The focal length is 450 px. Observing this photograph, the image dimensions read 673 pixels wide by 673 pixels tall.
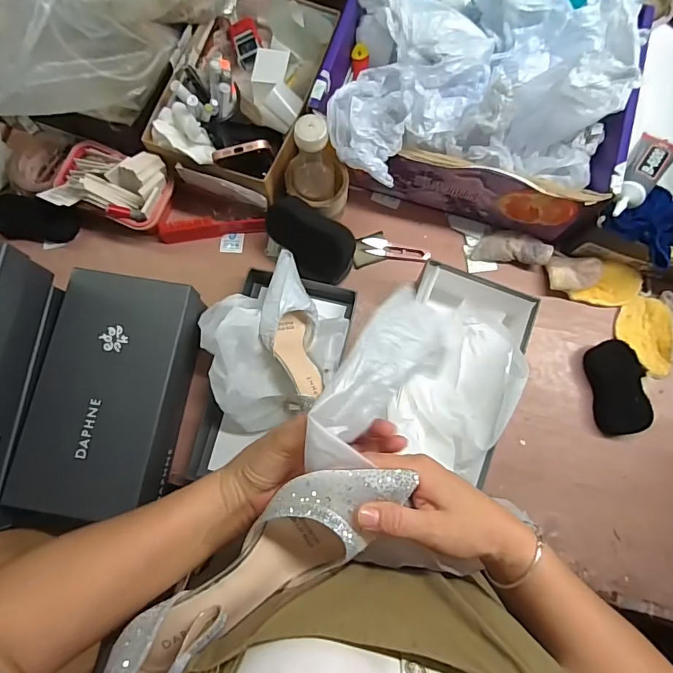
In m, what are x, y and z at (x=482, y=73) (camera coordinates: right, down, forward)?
(0.178, -0.321, 0.546)

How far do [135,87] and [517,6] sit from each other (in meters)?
0.507

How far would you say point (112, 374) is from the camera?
0.558m

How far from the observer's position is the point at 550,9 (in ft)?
1.836

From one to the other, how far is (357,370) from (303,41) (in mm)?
595

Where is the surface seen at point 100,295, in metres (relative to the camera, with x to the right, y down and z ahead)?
(-0.307, -0.053, 0.582)

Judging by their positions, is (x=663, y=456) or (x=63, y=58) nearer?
(x=63, y=58)

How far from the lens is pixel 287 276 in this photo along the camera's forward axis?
602mm

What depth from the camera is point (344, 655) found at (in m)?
0.237

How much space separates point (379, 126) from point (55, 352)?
1.586 feet

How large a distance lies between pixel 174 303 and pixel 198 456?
213mm

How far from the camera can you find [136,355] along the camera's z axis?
56.4 cm

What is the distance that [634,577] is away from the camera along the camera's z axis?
0.585 m

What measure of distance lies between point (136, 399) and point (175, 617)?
0.295 metres

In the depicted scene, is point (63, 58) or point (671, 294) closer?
point (63, 58)

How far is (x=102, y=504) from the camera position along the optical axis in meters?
0.518

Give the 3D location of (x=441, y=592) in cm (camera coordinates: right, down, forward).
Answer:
(7.6, 18.4, 32.2)

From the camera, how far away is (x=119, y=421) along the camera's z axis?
54.5cm

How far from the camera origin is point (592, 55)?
1.560 feet

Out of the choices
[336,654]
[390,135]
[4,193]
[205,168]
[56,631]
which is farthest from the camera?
[4,193]

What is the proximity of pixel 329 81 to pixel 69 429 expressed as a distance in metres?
0.543

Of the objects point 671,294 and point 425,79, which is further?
point 671,294

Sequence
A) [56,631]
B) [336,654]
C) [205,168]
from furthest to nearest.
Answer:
[205,168] > [56,631] > [336,654]
